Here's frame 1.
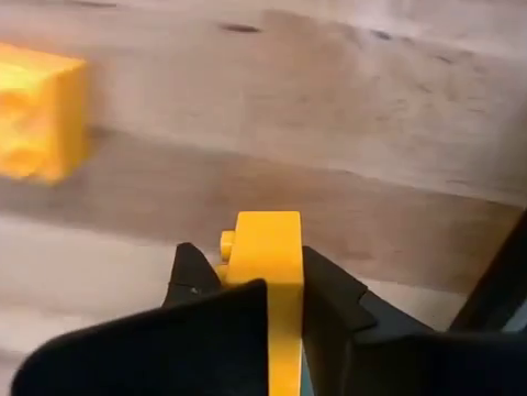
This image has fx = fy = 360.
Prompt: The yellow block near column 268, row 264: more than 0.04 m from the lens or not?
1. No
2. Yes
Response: 2. Yes

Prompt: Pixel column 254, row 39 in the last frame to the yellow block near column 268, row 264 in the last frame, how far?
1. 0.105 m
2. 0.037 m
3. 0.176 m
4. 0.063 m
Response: 4. 0.063 m

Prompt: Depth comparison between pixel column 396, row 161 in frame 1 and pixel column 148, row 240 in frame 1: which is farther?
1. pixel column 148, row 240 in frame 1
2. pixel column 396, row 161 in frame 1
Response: 1. pixel column 148, row 240 in frame 1

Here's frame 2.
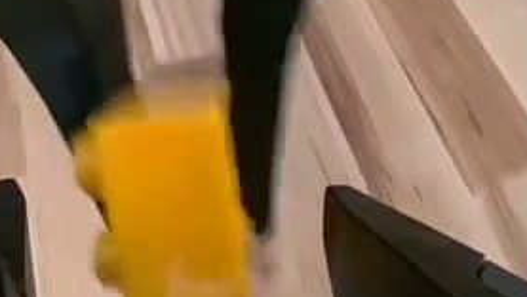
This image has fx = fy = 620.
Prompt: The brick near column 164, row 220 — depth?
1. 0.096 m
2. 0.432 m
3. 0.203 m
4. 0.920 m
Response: 1. 0.096 m

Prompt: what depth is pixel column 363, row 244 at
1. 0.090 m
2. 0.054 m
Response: 1. 0.090 m

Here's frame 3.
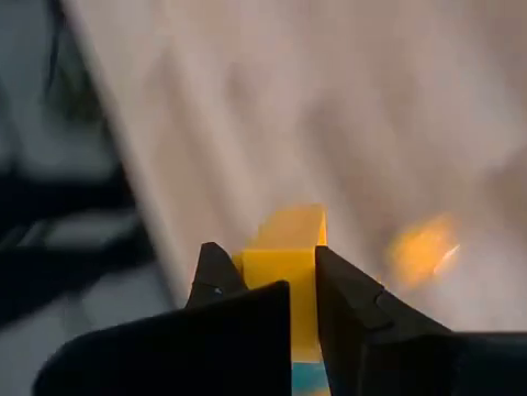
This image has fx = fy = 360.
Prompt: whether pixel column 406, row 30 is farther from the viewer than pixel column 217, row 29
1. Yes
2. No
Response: 2. No

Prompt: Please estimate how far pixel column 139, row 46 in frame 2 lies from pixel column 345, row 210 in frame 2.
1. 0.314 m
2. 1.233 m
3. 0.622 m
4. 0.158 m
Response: 1. 0.314 m

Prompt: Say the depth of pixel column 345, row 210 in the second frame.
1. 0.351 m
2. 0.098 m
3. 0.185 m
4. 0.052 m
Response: 2. 0.098 m

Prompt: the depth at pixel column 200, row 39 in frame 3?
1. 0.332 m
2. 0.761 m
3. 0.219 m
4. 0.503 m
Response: 1. 0.332 m

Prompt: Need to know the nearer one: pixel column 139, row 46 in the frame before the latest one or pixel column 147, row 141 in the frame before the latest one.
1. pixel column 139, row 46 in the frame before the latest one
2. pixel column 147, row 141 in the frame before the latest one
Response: 2. pixel column 147, row 141 in the frame before the latest one

